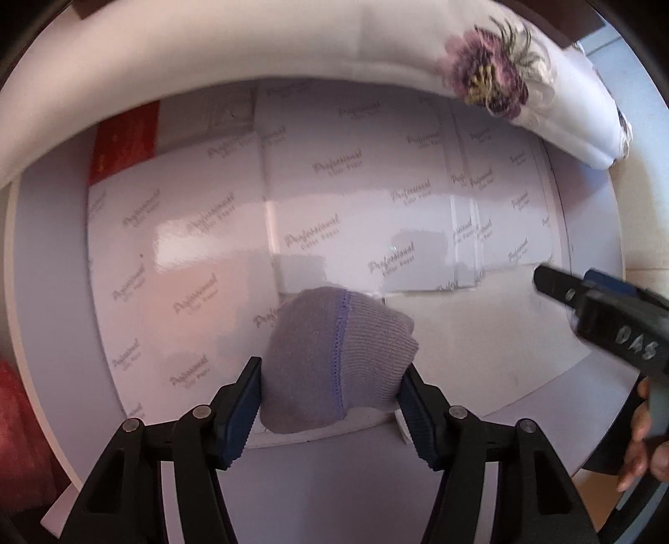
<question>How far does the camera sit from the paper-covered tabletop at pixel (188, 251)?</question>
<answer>about 13.5 cm</answer>
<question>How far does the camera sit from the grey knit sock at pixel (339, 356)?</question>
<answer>about 9.6 cm</answer>
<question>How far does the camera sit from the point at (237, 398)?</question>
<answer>about 8.1 cm</answer>
